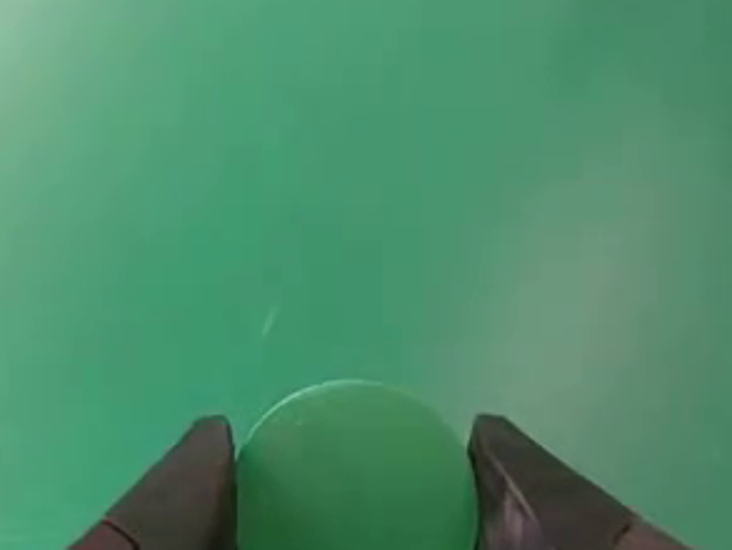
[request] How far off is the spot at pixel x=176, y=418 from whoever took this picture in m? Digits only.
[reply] 0.23
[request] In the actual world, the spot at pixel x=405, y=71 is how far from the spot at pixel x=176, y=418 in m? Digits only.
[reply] 0.14
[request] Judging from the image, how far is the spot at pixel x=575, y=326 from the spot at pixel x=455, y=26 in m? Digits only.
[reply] 0.11
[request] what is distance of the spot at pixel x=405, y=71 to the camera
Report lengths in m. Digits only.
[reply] 0.27
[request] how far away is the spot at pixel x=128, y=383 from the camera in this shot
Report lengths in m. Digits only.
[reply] 0.23
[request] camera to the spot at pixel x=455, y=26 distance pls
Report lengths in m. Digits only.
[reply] 0.28
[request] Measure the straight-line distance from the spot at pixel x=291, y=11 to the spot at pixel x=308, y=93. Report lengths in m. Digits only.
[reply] 0.04
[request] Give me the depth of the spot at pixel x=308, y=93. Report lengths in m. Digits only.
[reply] 0.27
